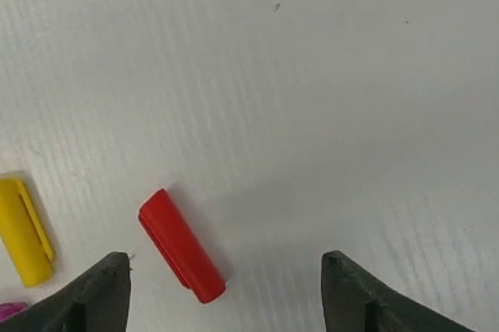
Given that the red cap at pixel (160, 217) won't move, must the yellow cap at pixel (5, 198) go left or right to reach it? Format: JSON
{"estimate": "right"}

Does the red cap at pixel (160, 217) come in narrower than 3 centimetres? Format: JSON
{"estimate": true}

